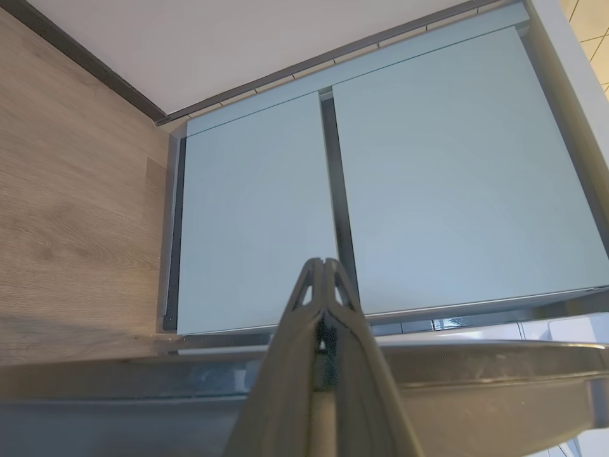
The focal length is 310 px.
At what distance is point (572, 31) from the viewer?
1.553ft

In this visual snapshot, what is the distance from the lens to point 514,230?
466mm

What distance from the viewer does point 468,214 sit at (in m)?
0.502

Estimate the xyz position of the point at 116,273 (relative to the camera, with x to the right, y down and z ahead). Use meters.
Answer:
(-0.408, 0.099, 0.695)

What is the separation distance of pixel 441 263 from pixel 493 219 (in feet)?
0.355

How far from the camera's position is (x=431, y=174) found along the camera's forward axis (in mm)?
548

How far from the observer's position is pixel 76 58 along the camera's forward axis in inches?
28.81

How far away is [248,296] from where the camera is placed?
63.6 cm

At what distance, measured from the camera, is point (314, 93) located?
2.331 ft

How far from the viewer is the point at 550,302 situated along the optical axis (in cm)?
44.0

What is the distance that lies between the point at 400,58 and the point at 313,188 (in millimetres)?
332

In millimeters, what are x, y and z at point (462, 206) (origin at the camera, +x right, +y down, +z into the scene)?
(263, -36, 510)

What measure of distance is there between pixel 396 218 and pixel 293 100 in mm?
385

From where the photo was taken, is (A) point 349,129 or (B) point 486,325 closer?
(B) point 486,325

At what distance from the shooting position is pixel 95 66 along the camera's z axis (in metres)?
0.762

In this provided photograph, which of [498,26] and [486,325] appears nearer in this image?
[486,325]

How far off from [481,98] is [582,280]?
34.3 cm

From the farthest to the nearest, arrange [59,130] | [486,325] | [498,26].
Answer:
1. [59,130]
2. [498,26]
3. [486,325]

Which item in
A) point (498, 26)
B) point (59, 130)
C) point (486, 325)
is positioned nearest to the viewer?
point (486, 325)

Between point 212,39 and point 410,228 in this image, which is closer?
point 410,228

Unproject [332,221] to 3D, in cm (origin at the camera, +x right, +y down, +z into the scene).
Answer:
(5.4, -1.2, 60.7)

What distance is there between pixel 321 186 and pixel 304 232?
0.100 meters

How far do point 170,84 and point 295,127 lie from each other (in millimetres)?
378
